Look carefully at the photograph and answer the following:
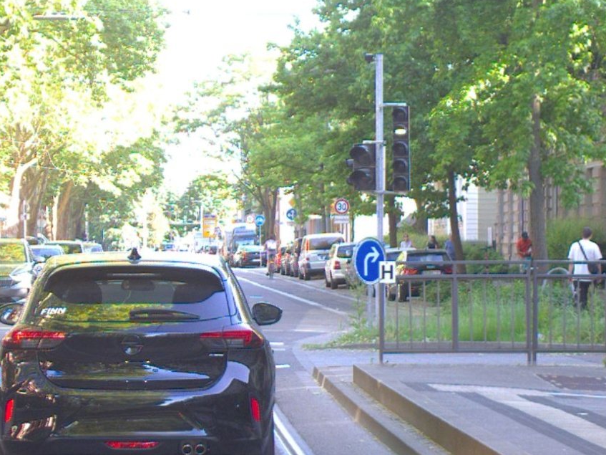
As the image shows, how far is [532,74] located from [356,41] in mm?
23421

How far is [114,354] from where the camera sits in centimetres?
1378

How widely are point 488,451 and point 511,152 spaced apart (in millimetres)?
37429

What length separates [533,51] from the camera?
50568mm

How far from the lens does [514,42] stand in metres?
51.3

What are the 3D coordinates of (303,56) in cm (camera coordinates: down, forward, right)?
(-530, 7662, 2)

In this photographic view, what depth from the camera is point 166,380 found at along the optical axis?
13.8 m

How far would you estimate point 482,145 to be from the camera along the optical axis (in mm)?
51737

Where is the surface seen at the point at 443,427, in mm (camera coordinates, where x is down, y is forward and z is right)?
(1391, 17276, 985)

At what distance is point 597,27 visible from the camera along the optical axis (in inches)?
1992

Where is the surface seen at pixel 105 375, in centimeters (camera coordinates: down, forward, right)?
(84, 1397, -113)

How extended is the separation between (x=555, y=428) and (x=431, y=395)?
3.22 m

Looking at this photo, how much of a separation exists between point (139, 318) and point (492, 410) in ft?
12.5

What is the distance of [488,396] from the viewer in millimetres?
18794

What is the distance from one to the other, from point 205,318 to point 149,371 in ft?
1.68

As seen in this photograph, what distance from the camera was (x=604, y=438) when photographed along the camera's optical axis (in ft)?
49.3

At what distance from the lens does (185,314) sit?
14.1m

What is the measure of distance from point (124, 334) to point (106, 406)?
44 centimetres
